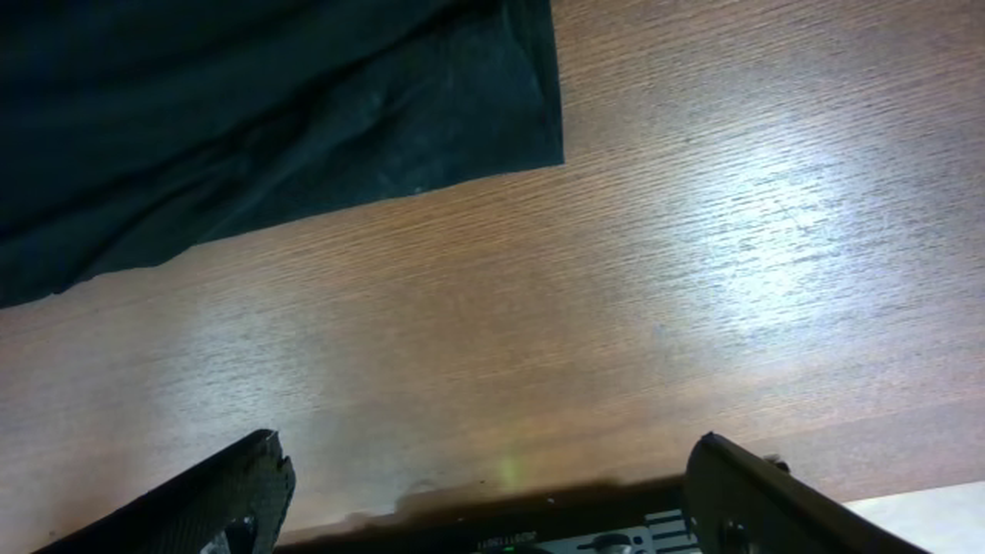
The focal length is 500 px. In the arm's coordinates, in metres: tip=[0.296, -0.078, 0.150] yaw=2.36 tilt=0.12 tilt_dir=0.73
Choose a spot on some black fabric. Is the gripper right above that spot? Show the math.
Black fabric: at (213, 117)
Spot straight below the gripper: (492, 178)
Error right in the image ~ -0.123 m
Error up in the image ~ 0.025 m
Image right, in the arm's axes = (cos(yaw), sin(yaw)) = (cos(2.36), sin(2.36)) = (-0.710, 0.704)
Image up, in the arm's axes = (-sin(yaw), cos(yaw)) = (-0.704, -0.710)
Move = error right * image right + error up * image up = -0.123 * (-0.710, 0.704) + 0.025 * (-0.704, -0.710) = (0.070, -0.104) m
New position = tip + move = (0.296, -0.078) + (0.070, -0.104) = (0.366, -0.182) m
Length of the move = sqrt(0.070**2 + (-0.104)**2) = 0.125 m
Lined up (within 0.02 m)? 0.125 >= 0.02, so no
